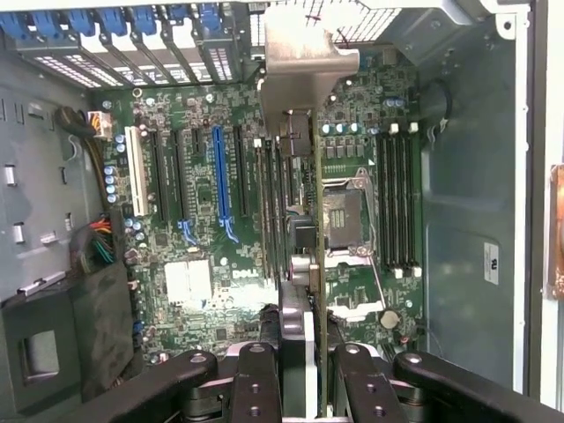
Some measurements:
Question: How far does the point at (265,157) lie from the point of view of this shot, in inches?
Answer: about 13.7in

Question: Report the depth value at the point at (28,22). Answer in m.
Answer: about 0.220m

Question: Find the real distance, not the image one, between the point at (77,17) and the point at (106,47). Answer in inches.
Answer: about 1.0in

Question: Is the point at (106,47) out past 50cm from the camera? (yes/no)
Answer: no

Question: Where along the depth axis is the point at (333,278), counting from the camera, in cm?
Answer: about 36.8cm

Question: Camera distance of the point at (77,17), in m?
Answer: about 0.214m

